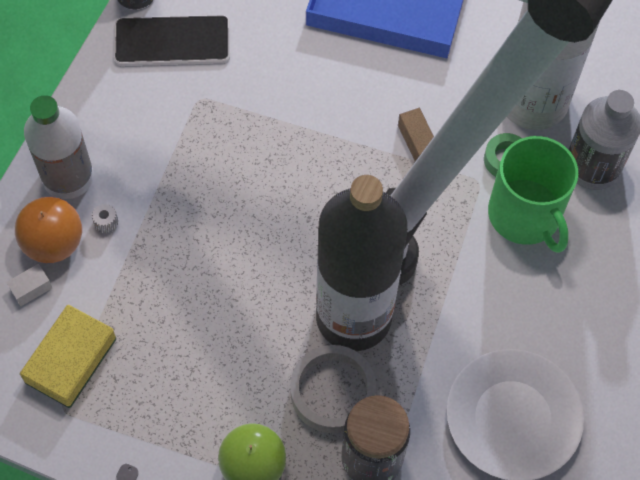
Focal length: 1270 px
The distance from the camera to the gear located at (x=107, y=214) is 1.49 m.
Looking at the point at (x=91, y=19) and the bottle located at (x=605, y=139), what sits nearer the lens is the bottle located at (x=605, y=139).
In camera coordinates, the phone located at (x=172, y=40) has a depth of 1.60 m.
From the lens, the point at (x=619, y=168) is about 1.49 m away.
